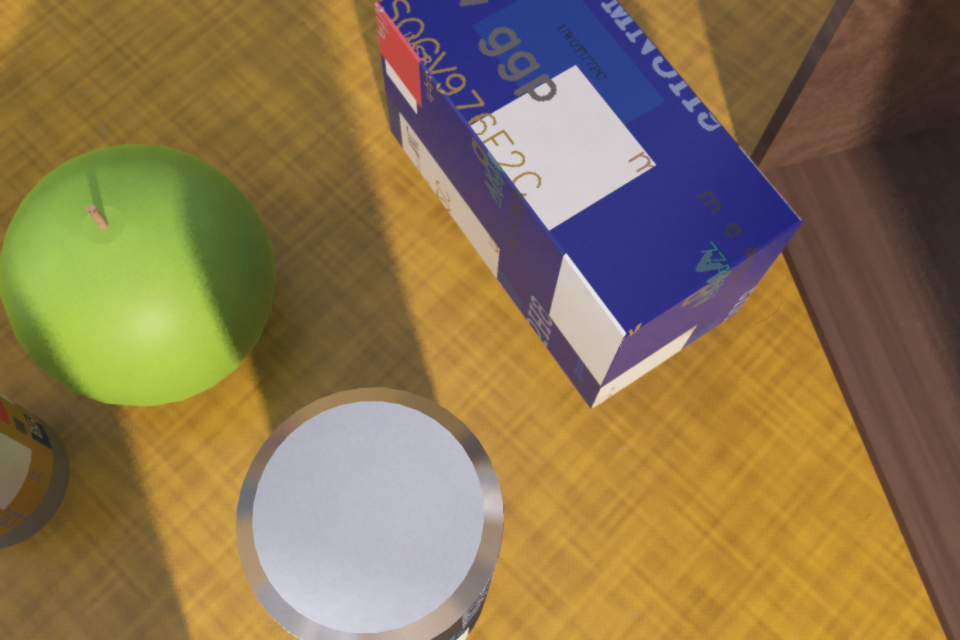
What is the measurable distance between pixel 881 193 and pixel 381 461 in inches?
9.60

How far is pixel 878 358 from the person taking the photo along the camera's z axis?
349 millimetres

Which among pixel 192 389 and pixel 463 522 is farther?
pixel 192 389

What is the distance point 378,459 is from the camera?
0.671ft

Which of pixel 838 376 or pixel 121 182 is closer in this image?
pixel 121 182

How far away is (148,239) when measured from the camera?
0.286 meters

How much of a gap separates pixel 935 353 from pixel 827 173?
0.074 metres

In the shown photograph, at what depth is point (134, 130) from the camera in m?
0.379

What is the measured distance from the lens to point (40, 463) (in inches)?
12.31

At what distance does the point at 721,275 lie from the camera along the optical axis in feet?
0.927

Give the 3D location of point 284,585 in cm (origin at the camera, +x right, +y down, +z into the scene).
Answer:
(-3.7, 5.0, 19.6)

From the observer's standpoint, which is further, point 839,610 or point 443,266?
point 443,266

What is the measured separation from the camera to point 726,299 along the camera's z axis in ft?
1.054

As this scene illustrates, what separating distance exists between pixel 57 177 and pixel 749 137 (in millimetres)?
239

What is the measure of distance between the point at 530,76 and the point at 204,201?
10.1 cm

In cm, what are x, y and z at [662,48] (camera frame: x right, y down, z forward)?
(7.0, -10.4, 39.6)

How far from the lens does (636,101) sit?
0.299m
